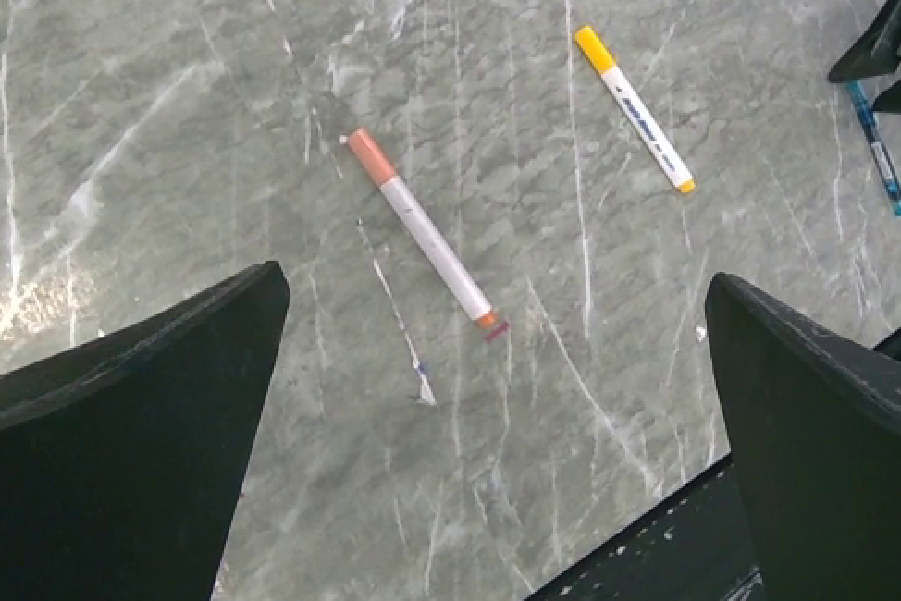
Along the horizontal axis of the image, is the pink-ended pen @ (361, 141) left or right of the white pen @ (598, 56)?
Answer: Left
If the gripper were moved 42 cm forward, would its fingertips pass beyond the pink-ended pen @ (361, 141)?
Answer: Yes
